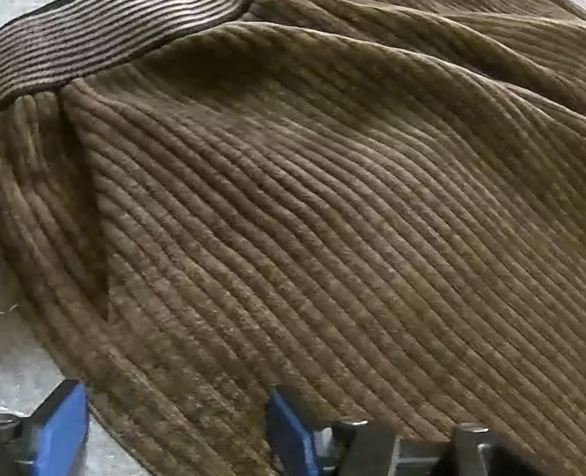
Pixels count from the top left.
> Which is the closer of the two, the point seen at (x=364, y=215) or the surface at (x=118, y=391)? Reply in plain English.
The surface at (x=118, y=391) is in front.
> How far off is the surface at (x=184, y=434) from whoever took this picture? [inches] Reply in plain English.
About 5.1 in.
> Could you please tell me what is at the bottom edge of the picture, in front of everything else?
It looks like the black and blue fingers of a robot gripper.
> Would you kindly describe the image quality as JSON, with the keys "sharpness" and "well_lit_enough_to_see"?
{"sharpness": "slightly soft", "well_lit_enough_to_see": true}
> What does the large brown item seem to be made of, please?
Soft, ribbed fabric
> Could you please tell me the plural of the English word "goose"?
Geese
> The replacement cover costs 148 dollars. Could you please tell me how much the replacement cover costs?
148 dollars
